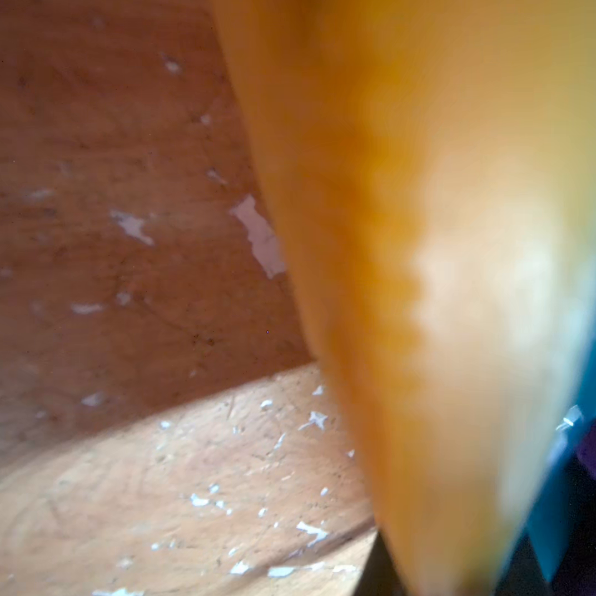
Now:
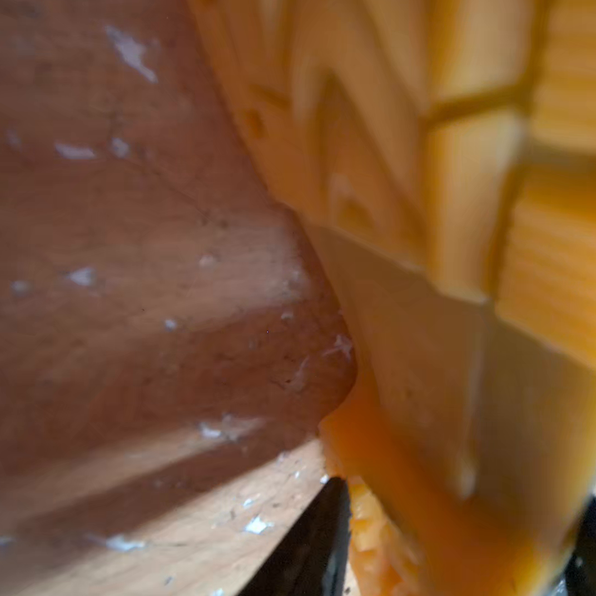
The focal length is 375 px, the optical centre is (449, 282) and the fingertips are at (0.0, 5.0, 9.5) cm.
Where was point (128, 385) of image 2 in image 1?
[130, 474]
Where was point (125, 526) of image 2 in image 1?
[126, 583]
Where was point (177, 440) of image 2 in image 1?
[171, 511]
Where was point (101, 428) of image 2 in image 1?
[108, 509]
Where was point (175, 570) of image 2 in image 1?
out of view
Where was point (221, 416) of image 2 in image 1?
[209, 488]
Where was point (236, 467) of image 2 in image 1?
[221, 525]
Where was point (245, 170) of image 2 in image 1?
[230, 297]
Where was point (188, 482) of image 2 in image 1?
[179, 542]
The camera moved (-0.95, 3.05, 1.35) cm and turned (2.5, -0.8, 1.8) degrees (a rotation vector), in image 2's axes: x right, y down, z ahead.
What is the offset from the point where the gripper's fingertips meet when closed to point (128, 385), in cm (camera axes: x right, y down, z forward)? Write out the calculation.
In image 1: (130, 474)
Lens distortion: small
Corrected for the turn = (130, 474) rotated by (-2.5, 0.8, -1.8) degrees = (138, 503)
Shift in y = 503 - 385 = 118 px
Pixels from centre = 503 - 282 = 221 px
Depth = (focal length * move down - pixels from centre * move ahead) / shift = (375 * 3.05 - 221 * 1.35) / 118 = (1143.75 - 298.35) / 118 = 845.4 / 118 = 7.2 cm
Right of the camera = (x - centre x) * depth / focal length = (128 - 449) * 7.2 / 375 = -6.2 cm
Down from the camera = (y - centre y) * depth / focal length = (385 - 282) * 7.2 / 375 = 2.0 cm
From the fingertips = (right, down, depth) - fingertips = (-6.2, 2.0, 7.2) - (0.0, 5.0, 9.5) = (-6.2, -3.0, -2.3) cm
If I closed now, would that point be between the fingertips? no
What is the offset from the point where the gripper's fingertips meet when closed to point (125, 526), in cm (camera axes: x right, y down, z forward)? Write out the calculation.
In image 1: (126, 583)
Lens distortion: small
Corrected for the turn = (126, 583) rotated by (-2.5, 0.8, -1.8) degrees = (133, 617)
Shift in y = 617 - 526 = 91 px
Pixels from centre = 617 - 282 = 335 px
Depth = (focal length * move down - pixels from centre * move ahead) / shift = (375 * 3.05 - 335 * 1.35) / 91 = (1143.75 - 452.25) / 91 = 691.5 / 91 = 7.6 cm
Right of the camera ~ -6.6 cm
Down from the camera ~ 4.6 cm
From the fingertips = (right, down, depth) - fingertips = (-6.6, 4.6, 7.6) - (0.0, 5.0, 9.5) = (-6.6, -0.4, -1.9) cm
If I closed now, would that point be between the fingertips? no
